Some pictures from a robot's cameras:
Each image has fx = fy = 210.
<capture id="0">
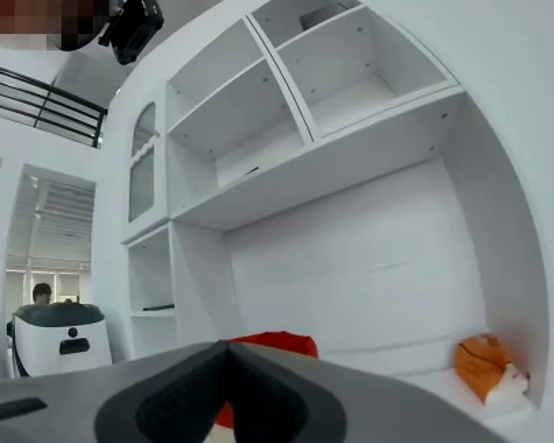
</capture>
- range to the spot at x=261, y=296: 0.584 m
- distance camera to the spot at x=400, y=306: 0.435 m
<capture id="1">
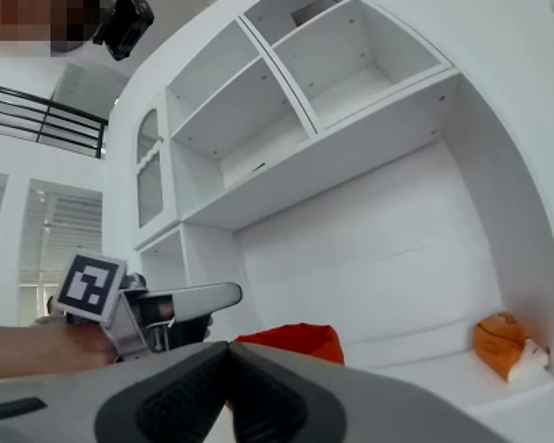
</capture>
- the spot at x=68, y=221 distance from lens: 1.895 m
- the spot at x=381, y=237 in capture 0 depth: 0.483 m
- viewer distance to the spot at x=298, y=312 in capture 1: 0.554 m
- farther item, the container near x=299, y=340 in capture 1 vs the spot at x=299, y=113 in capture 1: the spot at x=299, y=113 in capture 1
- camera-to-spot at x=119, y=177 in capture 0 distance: 1.262 m
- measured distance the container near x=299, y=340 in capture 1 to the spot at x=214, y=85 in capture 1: 0.911 m
